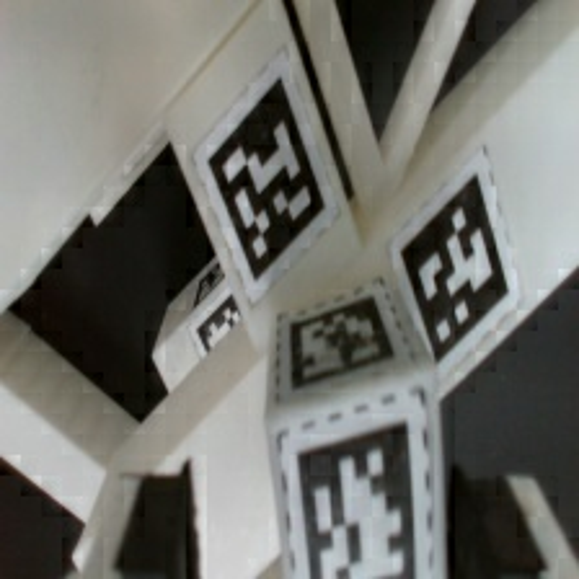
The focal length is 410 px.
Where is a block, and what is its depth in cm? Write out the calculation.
Location: (352, 420)
Endpoints: (271, 440), (438, 426)
Size in pixels = sqrt((438 - 271)^2 + (440 - 426)^2) = 168 px
Physical size: about 3.1 cm
Depth = focal length * physical size / size in pixels = 410 * 3.1 / 168 = 7.6 cm
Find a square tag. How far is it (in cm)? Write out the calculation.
Location: (262, 171)
Endpoints: (209, 196), (319, 160)
Size in pixels = sqrt((319 - 209)^2 + (196 - 160)^2) = 116 px
Physical size: about 2.7 cm
Depth = focal length * physical size / size in pixels = 410 * 2.7 / 116 = 9.5 cm
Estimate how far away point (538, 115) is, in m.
0.098
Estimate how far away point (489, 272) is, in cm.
10.4
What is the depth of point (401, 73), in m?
0.184
